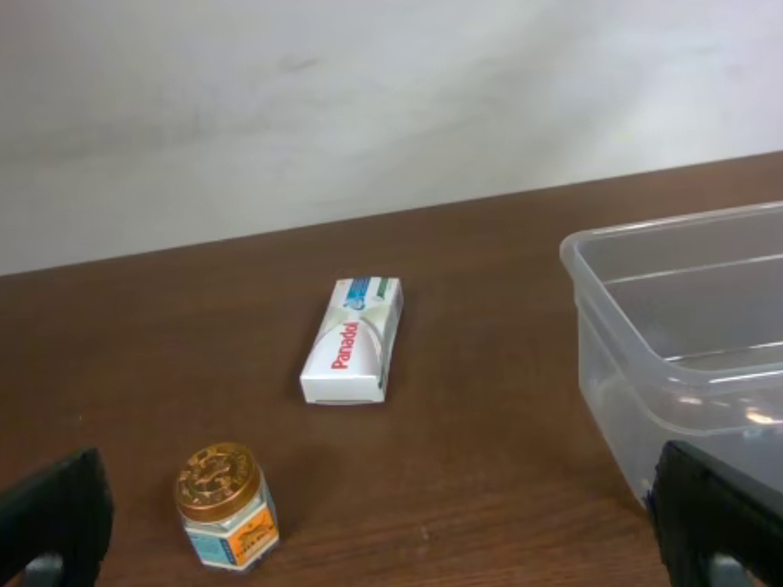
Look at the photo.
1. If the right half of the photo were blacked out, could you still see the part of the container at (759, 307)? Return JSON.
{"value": "no"}
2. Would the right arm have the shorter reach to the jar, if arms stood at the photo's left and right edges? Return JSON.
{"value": "no"}
